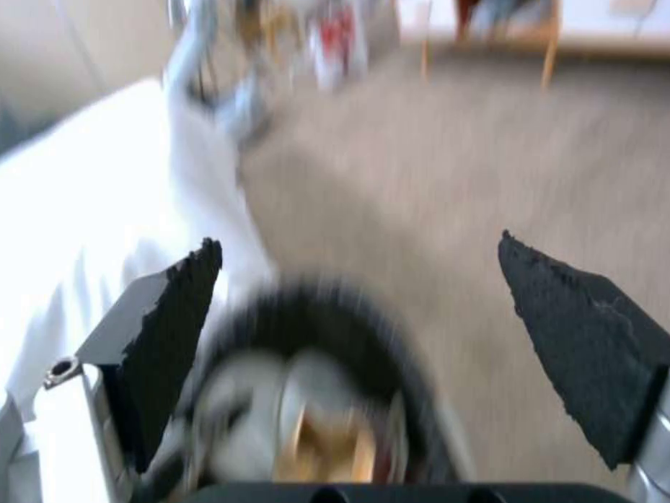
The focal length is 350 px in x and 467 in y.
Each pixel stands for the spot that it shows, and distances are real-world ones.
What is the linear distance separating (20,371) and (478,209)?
107.4cm

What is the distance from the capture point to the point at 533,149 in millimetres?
1170

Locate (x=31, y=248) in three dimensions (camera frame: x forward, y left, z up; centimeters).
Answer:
(46.8, 40.7, 0.3)

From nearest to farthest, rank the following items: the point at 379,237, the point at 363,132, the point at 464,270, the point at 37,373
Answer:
the point at 37,373
the point at 464,270
the point at 379,237
the point at 363,132

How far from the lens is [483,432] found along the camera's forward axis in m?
0.659

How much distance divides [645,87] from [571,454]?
1.056 m

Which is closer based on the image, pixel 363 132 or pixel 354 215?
pixel 354 215

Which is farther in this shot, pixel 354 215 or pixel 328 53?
pixel 328 53

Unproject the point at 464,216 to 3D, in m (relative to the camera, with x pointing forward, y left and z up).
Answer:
(1.084, -0.399, 0.084)

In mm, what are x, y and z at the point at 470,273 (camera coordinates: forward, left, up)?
(925, -358, -41)

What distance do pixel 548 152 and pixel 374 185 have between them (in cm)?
60.4

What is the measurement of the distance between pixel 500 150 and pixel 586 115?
27.6 centimetres

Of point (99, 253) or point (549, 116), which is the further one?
point (549, 116)

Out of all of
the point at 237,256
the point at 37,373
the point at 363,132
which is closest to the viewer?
the point at 37,373

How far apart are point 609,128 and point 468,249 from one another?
560 millimetres

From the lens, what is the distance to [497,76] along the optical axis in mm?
1637

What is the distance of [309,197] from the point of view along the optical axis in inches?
62.16

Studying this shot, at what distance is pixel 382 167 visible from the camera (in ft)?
4.903

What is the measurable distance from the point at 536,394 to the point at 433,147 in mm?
931

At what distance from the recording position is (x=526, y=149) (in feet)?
3.884

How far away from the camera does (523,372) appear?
0.702m

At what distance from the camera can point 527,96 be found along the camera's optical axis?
1.408m

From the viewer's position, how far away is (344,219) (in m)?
1.340
